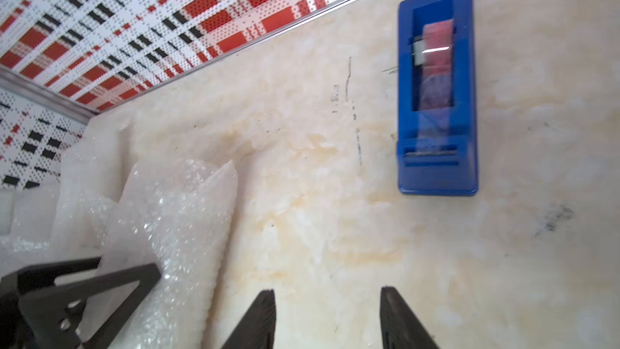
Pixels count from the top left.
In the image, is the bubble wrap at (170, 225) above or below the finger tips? Above.
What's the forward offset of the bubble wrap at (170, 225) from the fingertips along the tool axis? 5.0 in.
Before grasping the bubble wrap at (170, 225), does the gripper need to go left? Yes.
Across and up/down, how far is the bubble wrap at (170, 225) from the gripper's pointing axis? Left: 6.0 in and down: 2.5 in.
